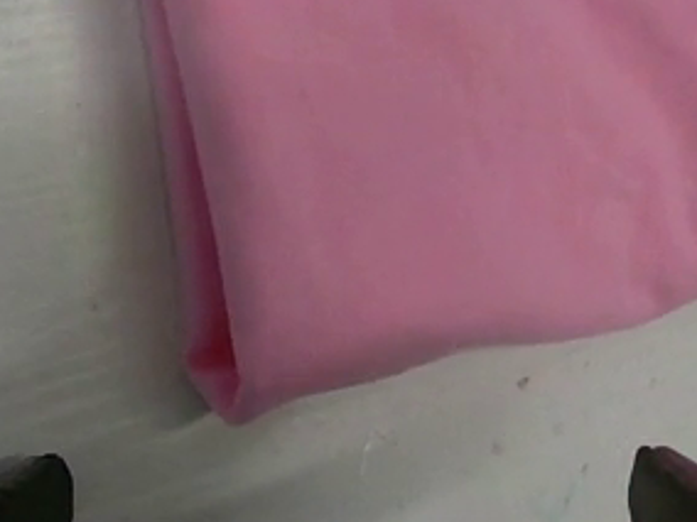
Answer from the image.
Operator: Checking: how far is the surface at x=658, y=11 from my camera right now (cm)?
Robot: approximately 19 centimetres
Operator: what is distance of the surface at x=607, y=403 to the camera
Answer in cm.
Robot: approximately 22 centimetres
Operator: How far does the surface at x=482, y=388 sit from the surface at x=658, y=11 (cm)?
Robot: approximately 9 centimetres
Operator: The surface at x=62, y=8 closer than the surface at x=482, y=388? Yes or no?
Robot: yes
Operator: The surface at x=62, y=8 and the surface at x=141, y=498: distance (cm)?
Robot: approximately 8 centimetres
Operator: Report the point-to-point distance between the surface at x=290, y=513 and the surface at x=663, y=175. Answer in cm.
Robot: approximately 10 centimetres
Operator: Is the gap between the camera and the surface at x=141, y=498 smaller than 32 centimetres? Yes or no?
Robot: yes
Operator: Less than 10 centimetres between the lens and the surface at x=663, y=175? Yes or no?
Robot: no
